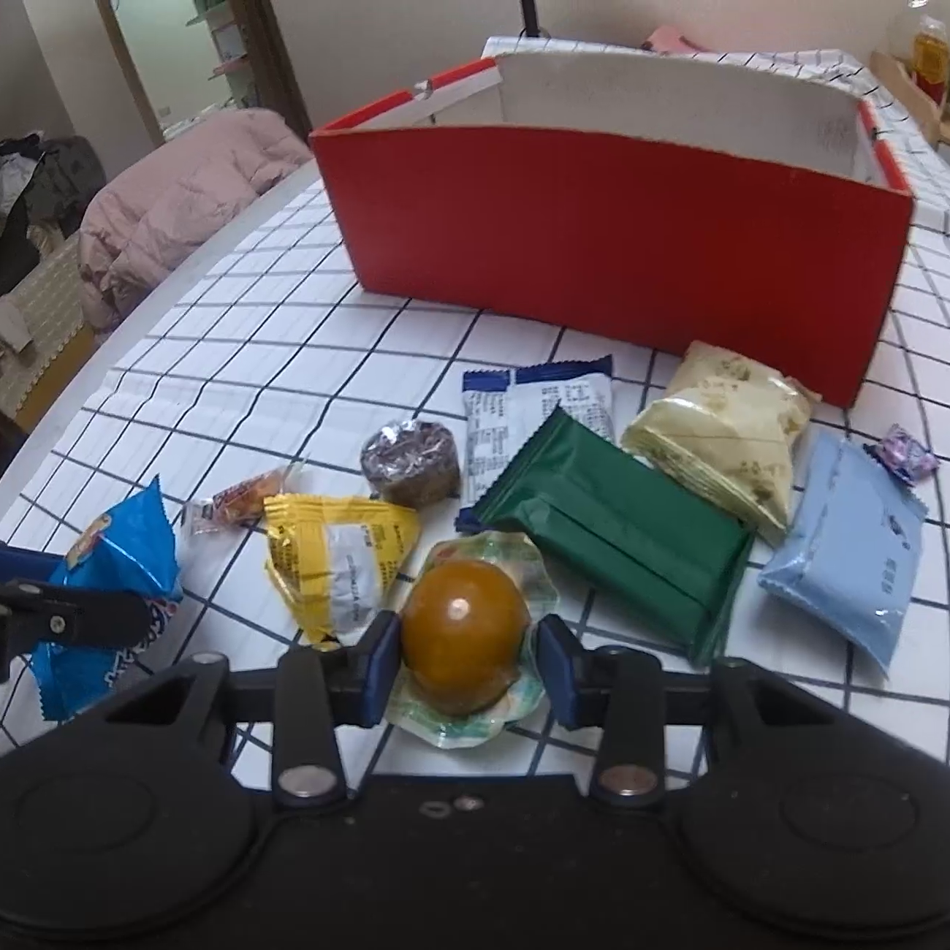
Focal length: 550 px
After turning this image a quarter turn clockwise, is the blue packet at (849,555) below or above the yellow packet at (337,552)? Below.
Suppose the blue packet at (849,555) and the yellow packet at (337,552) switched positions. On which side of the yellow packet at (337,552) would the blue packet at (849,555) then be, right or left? Left.
